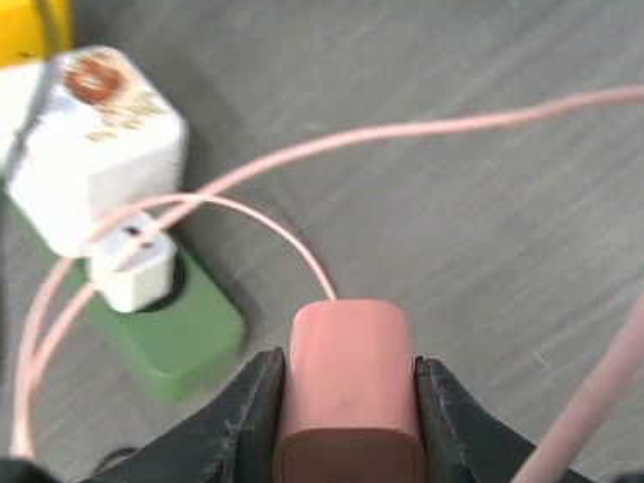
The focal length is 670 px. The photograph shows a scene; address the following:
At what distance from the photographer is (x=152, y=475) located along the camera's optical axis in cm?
8.1

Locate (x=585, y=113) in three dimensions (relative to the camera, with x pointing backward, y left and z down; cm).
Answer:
(-26.6, -10.5, -5.1)

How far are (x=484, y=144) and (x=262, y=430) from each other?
199 millimetres

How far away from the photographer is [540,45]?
0.275 metres

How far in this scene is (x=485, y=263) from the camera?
10.81 inches

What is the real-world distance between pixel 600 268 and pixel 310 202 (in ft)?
0.423

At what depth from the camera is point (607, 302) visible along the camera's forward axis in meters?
0.255

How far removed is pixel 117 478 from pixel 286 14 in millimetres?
276

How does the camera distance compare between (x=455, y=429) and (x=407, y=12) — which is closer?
(x=455, y=429)

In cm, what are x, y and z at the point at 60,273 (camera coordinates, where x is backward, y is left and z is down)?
(-29.1, 11.0, 1.4)

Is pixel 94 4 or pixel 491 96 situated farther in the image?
pixel 94 4

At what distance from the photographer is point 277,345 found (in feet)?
1.005

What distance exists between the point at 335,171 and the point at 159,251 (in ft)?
0.283

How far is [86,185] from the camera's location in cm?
25.4

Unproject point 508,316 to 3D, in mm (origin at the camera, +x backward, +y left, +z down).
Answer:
(-269, -77, 31)

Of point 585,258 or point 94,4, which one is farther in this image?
point 94,4

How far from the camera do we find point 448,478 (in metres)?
0.091

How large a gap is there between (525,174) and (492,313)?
0.058 meters

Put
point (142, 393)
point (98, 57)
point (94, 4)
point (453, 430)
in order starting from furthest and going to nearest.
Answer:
point (94, 4) → point (142, 393) → point (98, 57) → point (453, 430)

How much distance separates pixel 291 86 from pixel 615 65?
0.141 m

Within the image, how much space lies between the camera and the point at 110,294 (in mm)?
275

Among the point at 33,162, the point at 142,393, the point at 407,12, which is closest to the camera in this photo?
the point at 33,162

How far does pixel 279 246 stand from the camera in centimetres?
31.2
